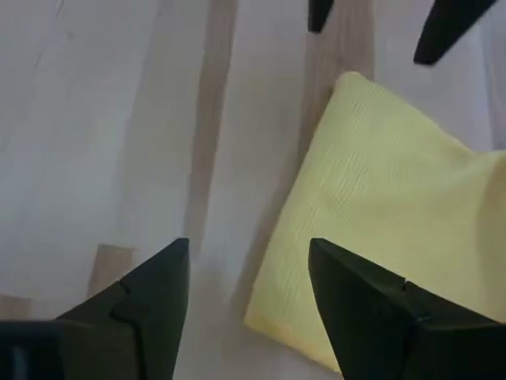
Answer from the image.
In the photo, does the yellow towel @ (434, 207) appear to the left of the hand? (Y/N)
N
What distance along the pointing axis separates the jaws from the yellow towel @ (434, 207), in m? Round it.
0.07 meters along the approach axis.
